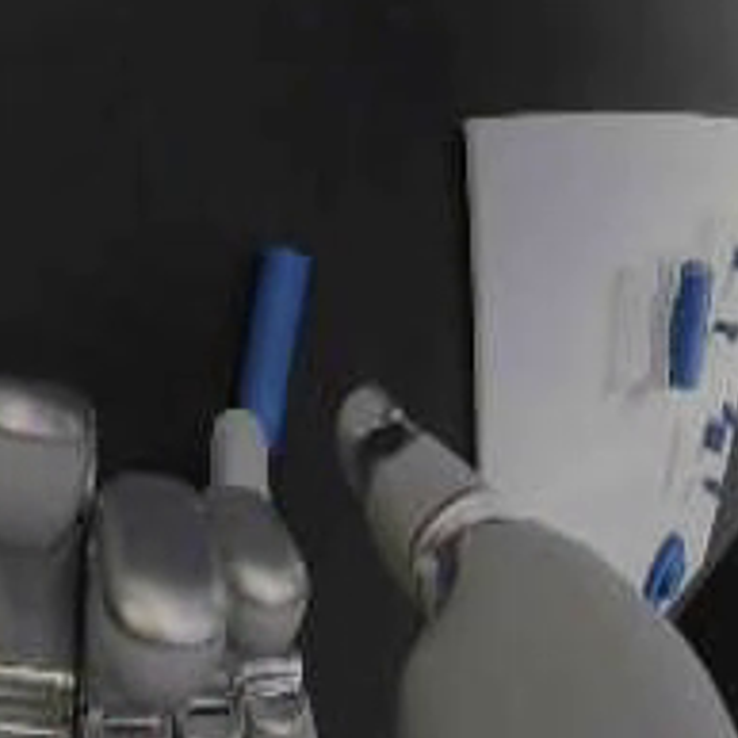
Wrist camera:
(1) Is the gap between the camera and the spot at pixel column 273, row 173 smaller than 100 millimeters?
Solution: no
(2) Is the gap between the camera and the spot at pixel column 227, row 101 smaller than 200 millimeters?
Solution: yes
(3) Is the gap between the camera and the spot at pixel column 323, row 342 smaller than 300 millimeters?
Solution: yes
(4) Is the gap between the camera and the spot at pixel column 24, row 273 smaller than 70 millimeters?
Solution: no
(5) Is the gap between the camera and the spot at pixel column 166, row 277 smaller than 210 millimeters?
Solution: yes
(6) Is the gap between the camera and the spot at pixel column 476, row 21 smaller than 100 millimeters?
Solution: no
